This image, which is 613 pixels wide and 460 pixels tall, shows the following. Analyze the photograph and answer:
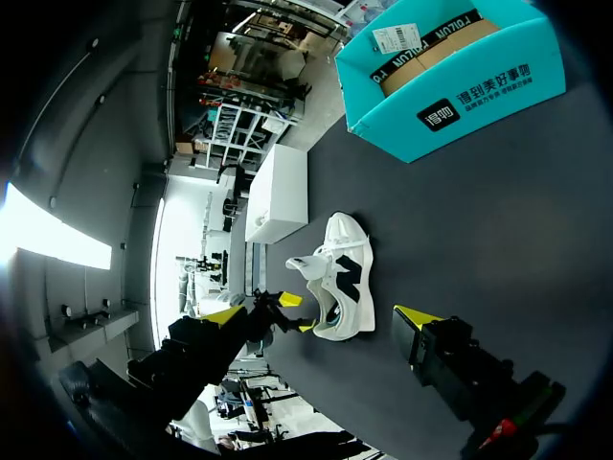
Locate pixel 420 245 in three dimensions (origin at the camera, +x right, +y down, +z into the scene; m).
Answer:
(0.177, 0.018, 0.329)

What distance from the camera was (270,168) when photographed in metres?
0.77

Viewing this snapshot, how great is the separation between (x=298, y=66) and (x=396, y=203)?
196.93 inches

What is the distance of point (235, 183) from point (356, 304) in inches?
142.54

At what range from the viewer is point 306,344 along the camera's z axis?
2.059 ft

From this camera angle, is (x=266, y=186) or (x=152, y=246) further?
(x=152, y=246)

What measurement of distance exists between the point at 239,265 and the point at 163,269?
139.74 inches

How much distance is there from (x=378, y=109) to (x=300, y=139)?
3084mm

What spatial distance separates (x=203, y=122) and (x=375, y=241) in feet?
13.01

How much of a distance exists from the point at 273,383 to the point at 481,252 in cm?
271.9

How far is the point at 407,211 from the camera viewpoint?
14.14 inches

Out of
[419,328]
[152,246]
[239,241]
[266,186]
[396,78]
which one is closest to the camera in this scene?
[419,328]

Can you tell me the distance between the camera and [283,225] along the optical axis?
0.69 metres

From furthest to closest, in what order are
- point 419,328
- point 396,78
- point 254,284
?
point 254,284, point 396,78, point 419,328

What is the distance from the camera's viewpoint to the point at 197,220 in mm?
4200

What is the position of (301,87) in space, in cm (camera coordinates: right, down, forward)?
(-38.9, -293.5, 318.4)

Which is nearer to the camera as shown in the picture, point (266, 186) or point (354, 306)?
point (354, 306)

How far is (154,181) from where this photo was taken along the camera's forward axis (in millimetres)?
3701

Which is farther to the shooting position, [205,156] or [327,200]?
[205,156]

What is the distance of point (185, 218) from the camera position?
13.379 feet

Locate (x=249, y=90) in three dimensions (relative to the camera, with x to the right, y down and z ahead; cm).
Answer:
(-118.0, -240.4, 253.4)

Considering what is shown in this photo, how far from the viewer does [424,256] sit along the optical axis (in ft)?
1.04

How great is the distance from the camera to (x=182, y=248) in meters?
3.94
